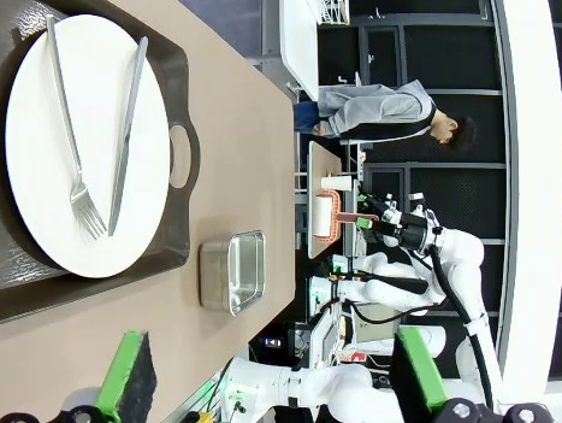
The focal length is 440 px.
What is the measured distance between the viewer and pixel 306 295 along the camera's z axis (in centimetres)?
215.6

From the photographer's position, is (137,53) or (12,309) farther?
(137,53)

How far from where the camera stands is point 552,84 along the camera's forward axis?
380.7 cm

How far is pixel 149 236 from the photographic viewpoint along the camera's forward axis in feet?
1.586

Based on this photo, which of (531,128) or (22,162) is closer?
(22,162)

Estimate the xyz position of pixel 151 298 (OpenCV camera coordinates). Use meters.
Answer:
(-0.164, 0.109, 0.528)

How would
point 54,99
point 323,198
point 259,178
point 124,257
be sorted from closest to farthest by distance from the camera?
1. point 54,99
2. point 124,257
3. point 259,178
4. point 323,198

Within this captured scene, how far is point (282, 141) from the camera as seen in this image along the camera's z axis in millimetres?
1159

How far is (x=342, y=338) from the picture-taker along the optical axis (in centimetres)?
304.7

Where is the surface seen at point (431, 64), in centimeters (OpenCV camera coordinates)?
(170.2, -165.5, 455.8)

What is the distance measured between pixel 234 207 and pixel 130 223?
0.364 meters

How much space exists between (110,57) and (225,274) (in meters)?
0.358

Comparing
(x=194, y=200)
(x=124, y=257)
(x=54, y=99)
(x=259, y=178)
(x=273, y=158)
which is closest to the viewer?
(x=54, y=99)

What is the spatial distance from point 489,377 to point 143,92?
99.4 cm

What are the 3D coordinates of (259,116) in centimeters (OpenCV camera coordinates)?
(-4.8, -21.5, 97.2)

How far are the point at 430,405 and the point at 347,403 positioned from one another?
1.027 metres

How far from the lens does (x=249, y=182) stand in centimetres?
90.7

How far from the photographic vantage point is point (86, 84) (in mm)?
379

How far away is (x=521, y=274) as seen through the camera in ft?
13.137

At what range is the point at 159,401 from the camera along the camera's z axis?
1.750ft

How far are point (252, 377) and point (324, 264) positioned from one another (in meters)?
1.436

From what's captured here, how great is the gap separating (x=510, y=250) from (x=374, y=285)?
2835 millimetres

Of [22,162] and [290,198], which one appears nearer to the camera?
[22,162]
